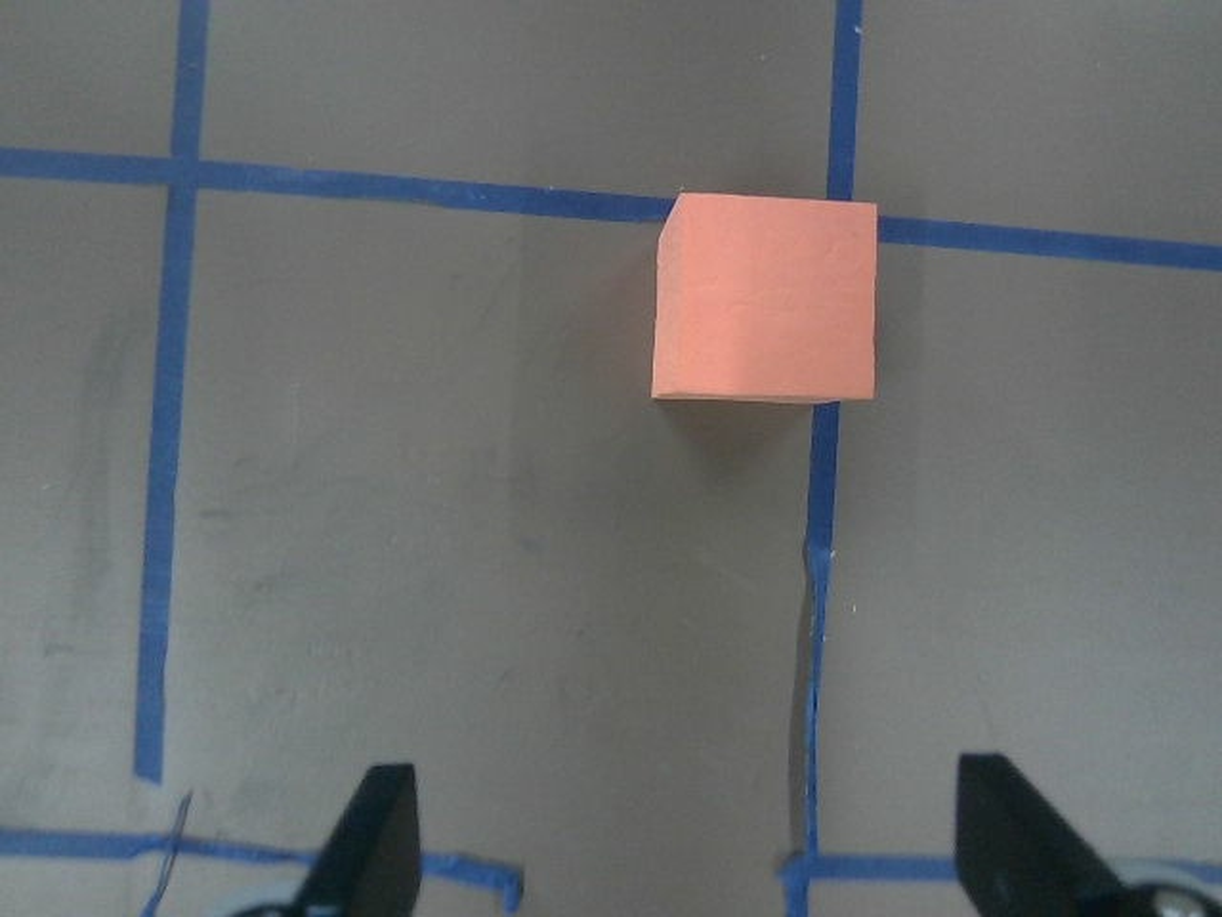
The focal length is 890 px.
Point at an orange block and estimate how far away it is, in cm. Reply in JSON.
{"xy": [766, 277], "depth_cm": 26.8}
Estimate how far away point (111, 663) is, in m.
0.31
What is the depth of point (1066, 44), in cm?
33.5
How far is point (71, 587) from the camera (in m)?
0.31
